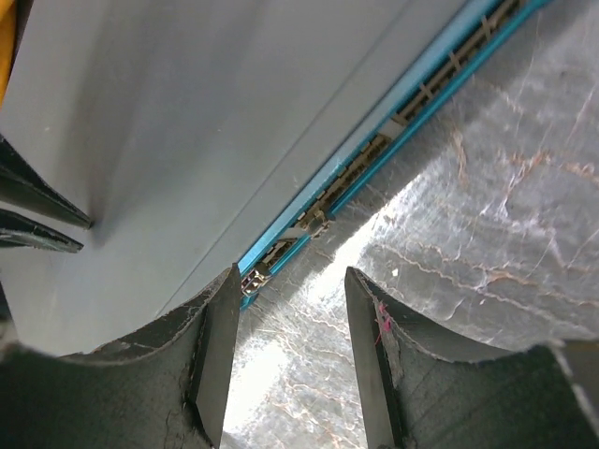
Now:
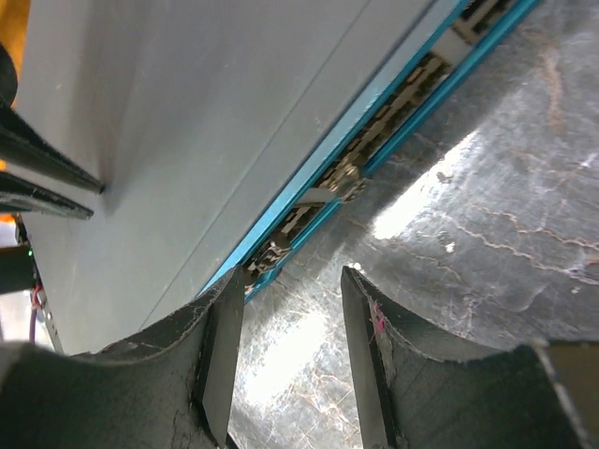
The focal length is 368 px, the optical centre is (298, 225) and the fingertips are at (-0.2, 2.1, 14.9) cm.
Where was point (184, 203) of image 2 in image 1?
[177, 239]
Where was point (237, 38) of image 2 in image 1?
[229, 110]
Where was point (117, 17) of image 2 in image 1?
[114, 76]
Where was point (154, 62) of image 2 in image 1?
[151, 119]
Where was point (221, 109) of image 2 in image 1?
[213, 165]
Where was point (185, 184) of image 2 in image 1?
[178, 224]
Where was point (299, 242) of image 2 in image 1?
[275, 270]
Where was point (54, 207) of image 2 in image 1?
[50, 242]
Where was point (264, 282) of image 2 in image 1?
[244, 306]
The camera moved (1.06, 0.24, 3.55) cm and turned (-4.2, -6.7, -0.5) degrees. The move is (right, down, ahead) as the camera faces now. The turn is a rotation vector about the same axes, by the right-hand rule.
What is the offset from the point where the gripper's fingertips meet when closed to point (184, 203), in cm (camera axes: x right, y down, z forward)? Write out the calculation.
Same point in image 1: (177, 239)
Lens distortion: small
Without the rotation = (177, 239) rotated by (4.2, 6.7, 0.5) degrees = (223, 211)
Parallax in x = 223 − 184 = 39 px
Pixels from centre = 223 − 298 = -75 px
Depth = (focal length × move right − pixels from centre × move ahead) / parallax = (368 × 1.06 − (-75) × 3.55) / 39 = (390.08 − (-266.25)) / 39 = 656.33 / 39 = 16.8 cm
Right of the camera = (x − centre x) × depth / focal length = (184 − 298) × 16.8 / 368 = -5.2 cm
Down from the camera = (y − centre y) × depth / focal length = (203 − 225) × 16.8 / 368 = -1.0 cm
Offset = (right, down, depth) − fingertips = (-5.2, -1.0, 16.8) − (-0.2, 2.1, 14.9) = (-5.0, -3.1, 1.9) cm
Between the fingers? no
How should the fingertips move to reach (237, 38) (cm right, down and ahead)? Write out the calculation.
Same point in image 1: (229, 110)
Lens distortion: small
Without the rotation = (229, 110) rotated by (4.2, 6.7, 0.5) degrees = (273, 81)
Parallax in y = 81 − 38 = 43 px
Pixels from centre = 81 − 225 = -144 px
Depth = (focal length × move down − pixels from centre × move ahead) / parallax = (368 × 0.24 − (-144) × 3.55) / 43 = (88.32 − (-511.2)) / 43 = 599.52 / 43 = 13.9 cm
Right of the camera = (x − centre x) × depth / focal length = (237 − 298) × 13.9 / 368 = -2.3 cm
Down from the camera = (y − centre y) × depth / focal length = (38 − 225) × 13.9 / 368 = -7.1 cm
Offset = (right, down, depth) − fingertips = (-2.3, -7.1, 13.9) − (-0.2, 2.1, 14.9) = (-2.1, -9.2, -1.0) cm
Between the fingers? no
